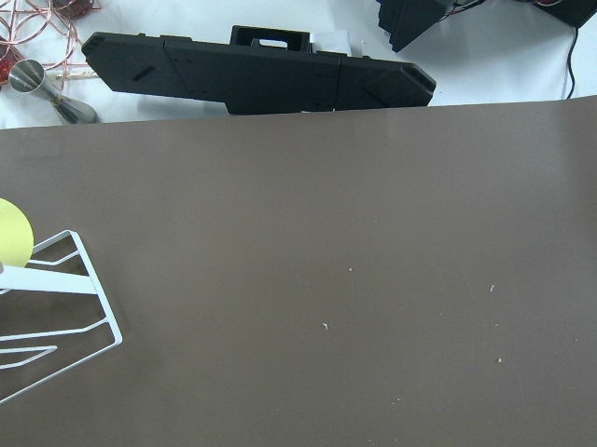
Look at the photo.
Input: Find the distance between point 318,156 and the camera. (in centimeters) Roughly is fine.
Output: 51 centimeters
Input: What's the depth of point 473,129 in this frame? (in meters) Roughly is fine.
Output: 0.51 meters
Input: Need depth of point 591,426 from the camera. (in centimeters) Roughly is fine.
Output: 47 centimeters
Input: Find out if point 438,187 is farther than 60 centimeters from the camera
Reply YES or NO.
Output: NO
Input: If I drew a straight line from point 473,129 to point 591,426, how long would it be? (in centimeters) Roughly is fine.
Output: 35 centimeters
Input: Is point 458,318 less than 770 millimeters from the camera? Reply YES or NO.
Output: YES
